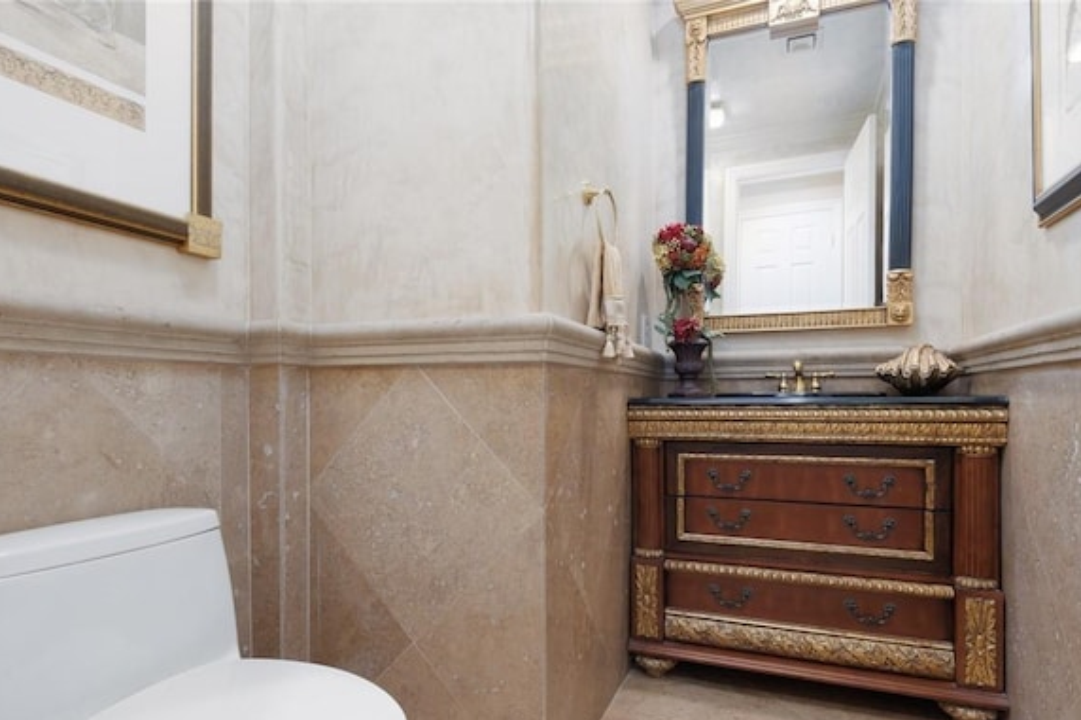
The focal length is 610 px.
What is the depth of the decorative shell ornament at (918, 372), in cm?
183.2
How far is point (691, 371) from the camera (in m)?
2.182
